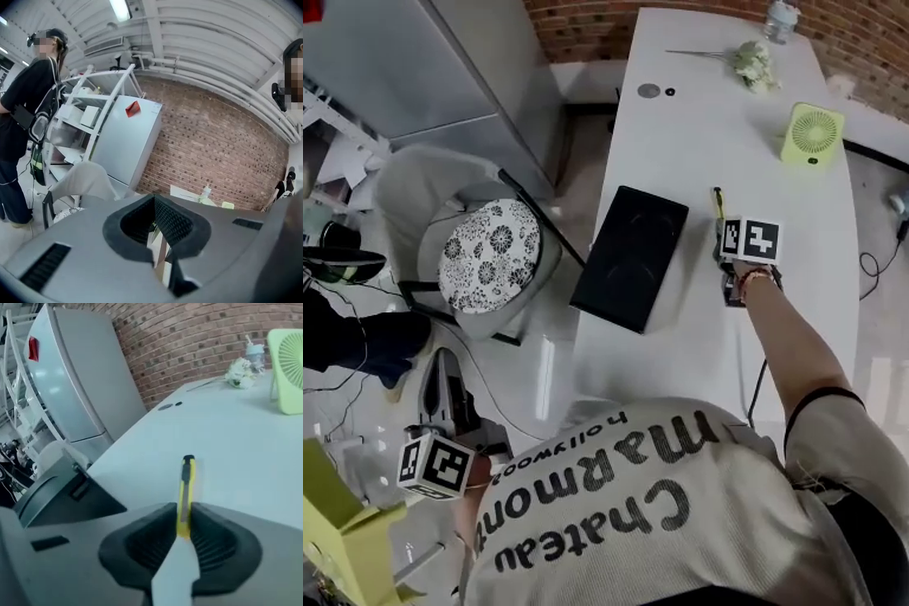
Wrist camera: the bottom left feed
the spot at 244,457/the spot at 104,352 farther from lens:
the spot at 104,352
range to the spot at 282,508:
70 mm
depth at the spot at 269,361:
464 mm
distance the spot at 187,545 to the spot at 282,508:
94 mm
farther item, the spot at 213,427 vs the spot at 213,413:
the spot at 213,413
